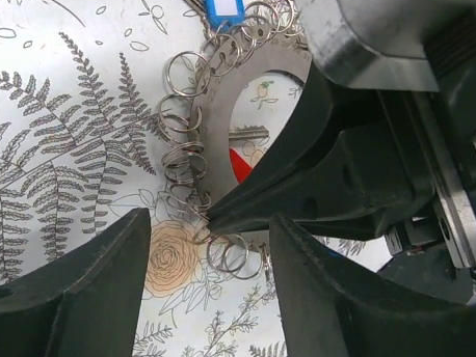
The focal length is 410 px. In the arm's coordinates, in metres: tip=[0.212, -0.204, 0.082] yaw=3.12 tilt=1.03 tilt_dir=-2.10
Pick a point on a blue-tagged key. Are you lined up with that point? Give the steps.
Blue-tagged key: at (223, 1)
Going straight down, the gripper lands at: (127, 203)
Error right in the image ≈ 0.056 m
Error up in the image ≈ 0.110 m
Image right, in the arm's axes = (cos(yaw), sin(yaw)) = (cos(3.12), sin(3.12)) = (-1.000, 0.022)
Image up, in the arm's axes = (-sin(yaw), cos(yaw)) = (-0.022, -1.000)
Move = error right · image right + error up · image up = 0.056 · (-1.000, 0.022) + 0.110 · (-0.022, -1.000) = (-0.058, -0.109) m
Target = tip + move = (0.212, -0.204) + (-0.058, -0.109) = (0.154, -0.313) m
Length of the move = √((-0.058)² + (-0.109)²) = 0.123 m
Lined up (within 0.02 m)? 0.123 ≥ 0.02, so no
